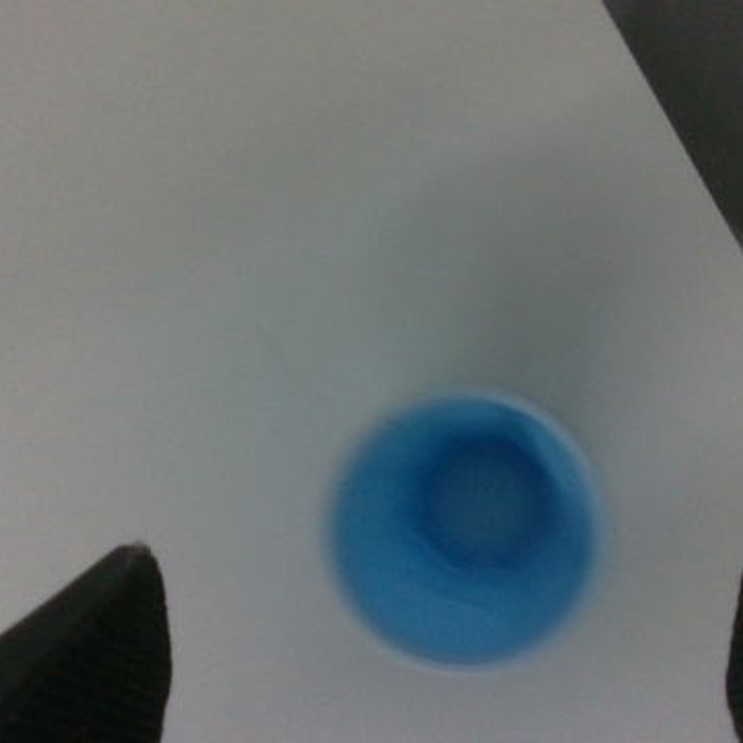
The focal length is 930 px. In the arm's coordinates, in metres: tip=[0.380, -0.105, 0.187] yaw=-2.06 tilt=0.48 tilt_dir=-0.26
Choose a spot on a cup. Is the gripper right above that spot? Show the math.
Cup: pixel (465, 527)
Where the gripper would land: (486, 544)
Offset right in the picture ≈ -0.007 m
Offset up in the picture ≈ 0.005 m
Picture right, in the arm's axes = (cos(yaw), sin(yaw)) = (cos(-2.06), sin(-2.06)) = (-0.470, -0.883)
Picture up, in the arm's axes = (-sin(yaw), cos(yaw)) = (0.883, -0.470)
Move = offset right * picture right + offset up * picture up = -0.007 * (-0.470, -0.883) + 0.005 * (0.883, -0.470) = (0.008, 0.004) m
New position = tip + move = (0.380, -0.105) + (0.008, 0.004) = (0.388, -0.101) m
Length of the move = sqrt(0.008^2 + 0.004^2) = 0.009 m
Lined up (within 0.02 m)? 0.009 < 0.02, so yes
